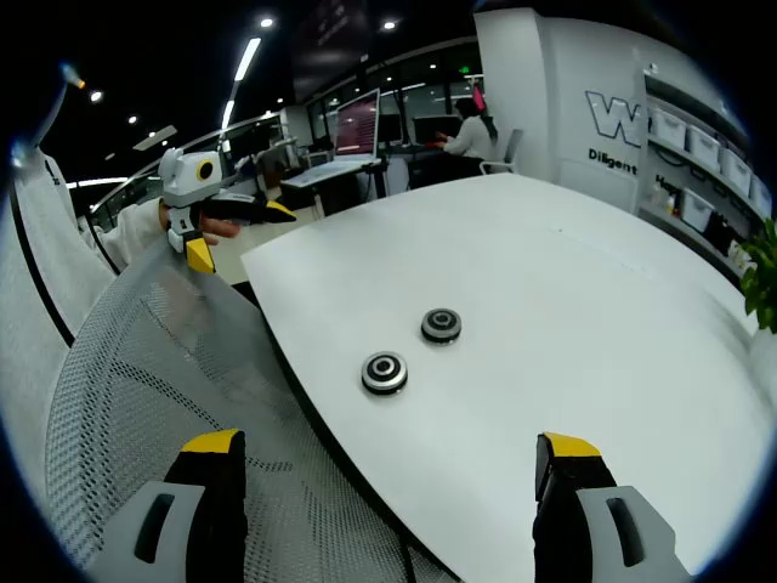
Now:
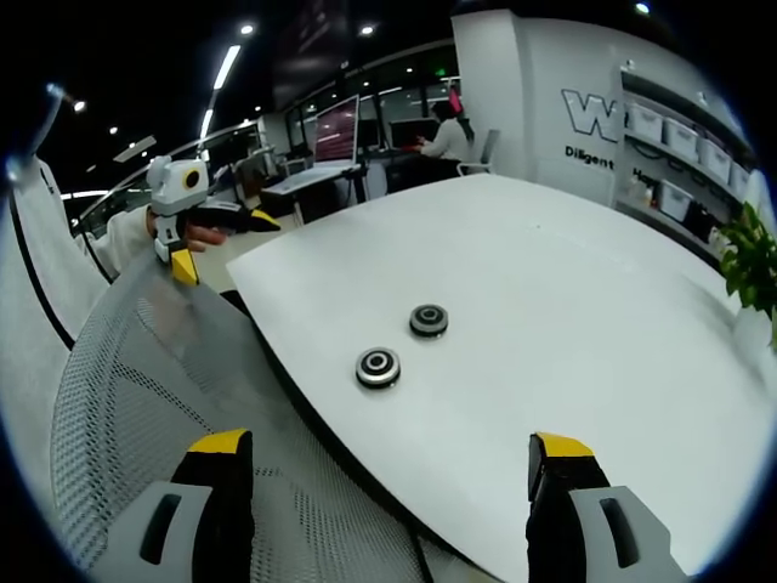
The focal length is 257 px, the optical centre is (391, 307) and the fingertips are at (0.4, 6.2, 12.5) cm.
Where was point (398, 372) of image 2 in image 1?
[406, 378]
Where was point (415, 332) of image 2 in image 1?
[427, 337]
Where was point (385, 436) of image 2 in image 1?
[388, 444]
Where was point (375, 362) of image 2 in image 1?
[382, 367]
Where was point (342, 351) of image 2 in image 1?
[351, 352]
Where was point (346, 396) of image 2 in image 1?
[351, 400]
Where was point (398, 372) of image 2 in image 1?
[405, 378]
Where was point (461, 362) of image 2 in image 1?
[473, 370]
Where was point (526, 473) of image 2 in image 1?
[534, 473]
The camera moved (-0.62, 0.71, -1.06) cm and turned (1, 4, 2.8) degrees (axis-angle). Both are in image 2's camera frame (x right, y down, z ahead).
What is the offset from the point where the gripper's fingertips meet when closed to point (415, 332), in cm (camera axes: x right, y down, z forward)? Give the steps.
In image 1: (427, 337)
Lens distortion: small
Corrected for the turn = (427, 337) rotated by (-1, -4, -2.8) degrees = (410, 340)
Shift in y = 340 - 332 = 8 px, too small to triangulate
Depth ≈ 27.9 cm
Right of the camera = (x - centre x) * depth / focal length = (415 - 391) * 27.9 / 257 = 2.6 cm
Down from the camera = (y - centre y) * depth / focal length = (332 - 307) * 27.9 / 257 = 2.7 cm
Offset = (right, down, depth) - fingertips = (2.6, 2.7, 27.9) - (0.4, 6.2, 12.5) = (2.2, -3.5, 15.4) cm
If I closed now, would that point be between the fingertips? no
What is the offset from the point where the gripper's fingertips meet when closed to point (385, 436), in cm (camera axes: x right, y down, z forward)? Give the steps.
In image 1: (388, 444)
Lens distortion: too large to triangulate
Depth ≈ 19.8 cm
Right of the camera ≈ -0.5 cm
Down from the camera ≈ 10.9 cm
Offset = (right, down, depth) - fingertips = (-0.5, 10.9, 19.8) - (0.4, 6.2, 12.5) = (-0.9, 4.7, 7.3) cm
If I closed now, would that point be between the fingertips? no
